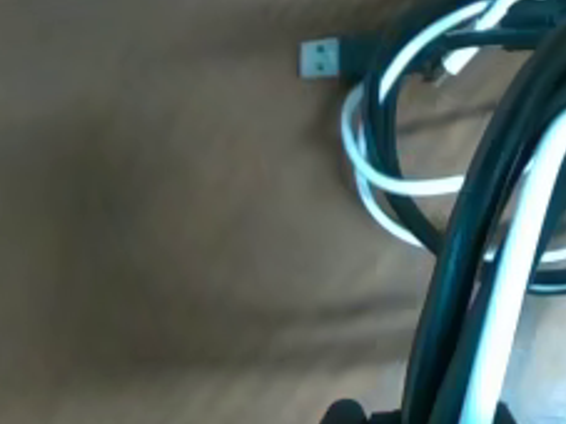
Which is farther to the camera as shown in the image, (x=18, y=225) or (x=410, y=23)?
(x=18, y=225)

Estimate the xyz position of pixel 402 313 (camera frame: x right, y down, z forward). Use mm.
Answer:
(37, 30, 245)

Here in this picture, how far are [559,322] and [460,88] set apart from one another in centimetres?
7.8

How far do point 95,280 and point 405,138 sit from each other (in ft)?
0.347

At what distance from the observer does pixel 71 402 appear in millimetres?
264

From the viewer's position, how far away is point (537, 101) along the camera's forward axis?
0.093 meters

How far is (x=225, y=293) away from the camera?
0.258 m

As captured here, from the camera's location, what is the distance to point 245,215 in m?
0.259

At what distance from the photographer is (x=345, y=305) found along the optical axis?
249 millimetres

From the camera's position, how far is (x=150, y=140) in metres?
0.268

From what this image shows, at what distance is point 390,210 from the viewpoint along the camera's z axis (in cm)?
24.9

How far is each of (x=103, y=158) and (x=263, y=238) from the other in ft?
0.191

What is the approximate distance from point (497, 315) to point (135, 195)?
194 millimetres

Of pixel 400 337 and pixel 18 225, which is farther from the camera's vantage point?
pixel 18 225

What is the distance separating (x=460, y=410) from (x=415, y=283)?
0.535 ft

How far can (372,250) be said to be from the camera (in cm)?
24.9

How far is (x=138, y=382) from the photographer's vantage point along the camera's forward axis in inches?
10.25

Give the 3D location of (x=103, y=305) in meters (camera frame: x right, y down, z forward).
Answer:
(-0.054, 0.028, 0.265)

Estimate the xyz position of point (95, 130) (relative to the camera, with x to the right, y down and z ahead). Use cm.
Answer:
(-5.8, -2.6, 27.2)

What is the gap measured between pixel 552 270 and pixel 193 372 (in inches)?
4.44
